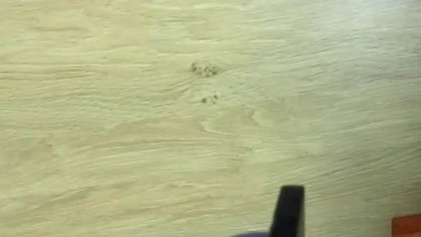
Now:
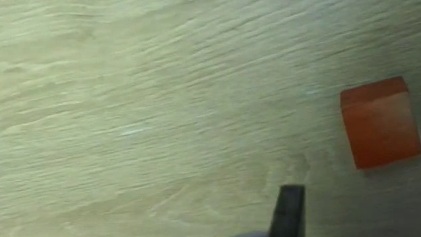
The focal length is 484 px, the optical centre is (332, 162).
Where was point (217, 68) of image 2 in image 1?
[313, 197]
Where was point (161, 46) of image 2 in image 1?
[280, 181]
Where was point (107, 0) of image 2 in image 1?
[251, 152]
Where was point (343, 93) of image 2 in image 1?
[393, 219]
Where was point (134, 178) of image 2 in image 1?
out of view
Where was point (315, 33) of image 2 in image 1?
[378, 182]
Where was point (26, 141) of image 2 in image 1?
[187, 228]
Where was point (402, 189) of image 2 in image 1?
out of view
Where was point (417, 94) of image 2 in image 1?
out of view
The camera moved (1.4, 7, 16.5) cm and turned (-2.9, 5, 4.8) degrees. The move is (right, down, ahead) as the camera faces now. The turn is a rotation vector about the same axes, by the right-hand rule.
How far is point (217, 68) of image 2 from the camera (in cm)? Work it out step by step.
Same point in image 1: (313, 197)
Lens distortion: small
Corrected for the turn = (313, 197) rotated by (2.9, -5, -4.8) degrees = (273, 176)
Disparity in y = 176 - 68 = 108 px
Pixels from centre = 176 - 162 = 14 px
Depth = (focal length * move down - pixels from centre * move ahead) / disparity = (484 * 7 - 14 * 16.5) / 108 = (3388 - 231) / 108 = 3157 / 108 = 29.2 cm
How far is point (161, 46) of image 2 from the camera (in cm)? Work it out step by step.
Same point in image 1: (280, 181)
Lens distortion: small
Corrected for the turn = (280, 181) rotated by (2.9, -5, -4.8) degrees = (238, 163)
Disparity in y = 163 - 46 = 117 px
Pixels from centre = 163 - 162 = 1 px
Depth = (focal length * move down - pixels from centre * move ahead) / disparity = (484 * 7 - 1 * 16.5) / 117 = (3388 - 16.5) / 117 = 3371.5 / 117 = 28.8 cm
